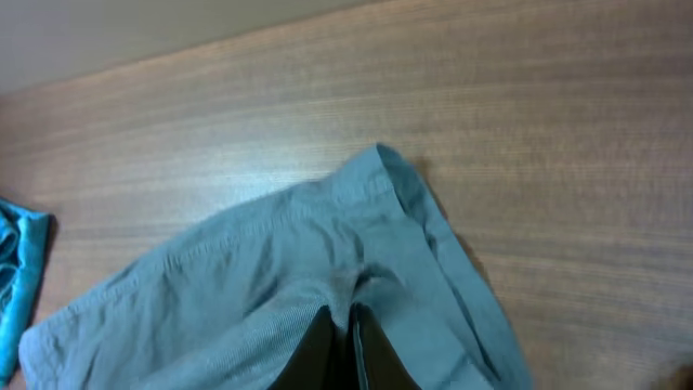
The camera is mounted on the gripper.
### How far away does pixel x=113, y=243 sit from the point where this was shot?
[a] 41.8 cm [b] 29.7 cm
[a]

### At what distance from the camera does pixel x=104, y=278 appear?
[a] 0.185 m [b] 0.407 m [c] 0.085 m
[b]

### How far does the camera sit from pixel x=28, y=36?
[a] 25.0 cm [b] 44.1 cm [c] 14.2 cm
[b]

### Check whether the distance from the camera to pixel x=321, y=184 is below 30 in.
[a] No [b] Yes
[b]

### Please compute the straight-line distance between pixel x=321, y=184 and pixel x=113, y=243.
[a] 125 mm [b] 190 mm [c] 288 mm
[c]

